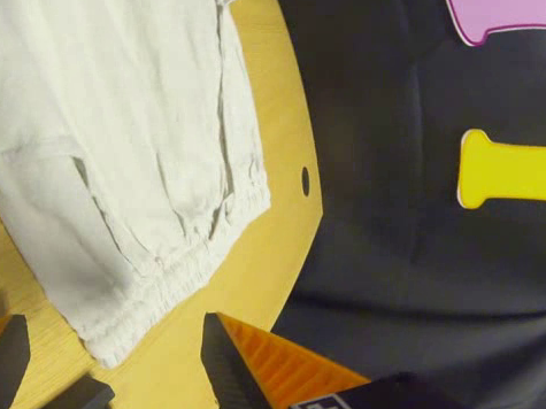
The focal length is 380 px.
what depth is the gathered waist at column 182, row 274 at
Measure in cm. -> 23.8 cm
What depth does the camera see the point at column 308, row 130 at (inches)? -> 31.0 in
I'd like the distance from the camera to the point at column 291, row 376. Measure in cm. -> 10.3 cm
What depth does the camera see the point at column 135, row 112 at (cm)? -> 19.3 cm
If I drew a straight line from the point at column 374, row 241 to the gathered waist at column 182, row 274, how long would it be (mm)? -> 713 mm
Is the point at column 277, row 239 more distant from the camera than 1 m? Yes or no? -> no
